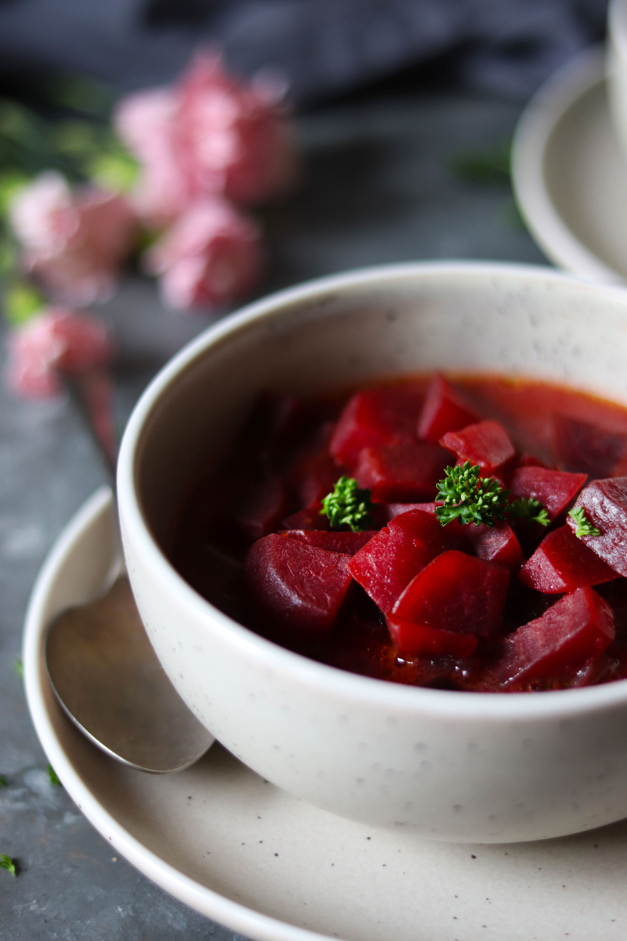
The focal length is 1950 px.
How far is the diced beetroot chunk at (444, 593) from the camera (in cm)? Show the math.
Edge pixels: (402, 593), (502, 618)
Real size: about 2.1 cm
Apparent size = sqrt((502 - 402)^2 + (618 - 593)^2) = 103 px
Depth = focal length * real size / apparent size = 1950 * 2.1 / 103 = 39.8 cm
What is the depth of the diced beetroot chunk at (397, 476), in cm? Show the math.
Edge pixels: (356, 466), (454, 462)
Real size: about 2.1 cm
Apparent size = sqrt((454 - 356)^2 + (466 - 462)^2) = 98 px
Depth = focal length * real size / apparent size = 1950 * 2.1 / 98 = 41.8 cm
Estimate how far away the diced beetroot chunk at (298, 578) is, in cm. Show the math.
Edge pixels: (243, 567), (344, 598)
Real size: about 2.1 cm
Apparent size = sqrt((344 - 243)^2 + (598 - 567)^2) = 106 px
Depth = focal length * real size / apparent size = 1950 * 2.1 / 106 = 38.6 cm
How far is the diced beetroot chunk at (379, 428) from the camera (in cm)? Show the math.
Edge pixels: (329, 447), (423, 399)
Real size: about 2.4 cm
Apparent size = sqrt((423 - 329)^2 + (447 - 399)^2) = 106 px
Depth = focal length * real size / apparent size = 1950 * 2.4 / 106 = 44.2 cm
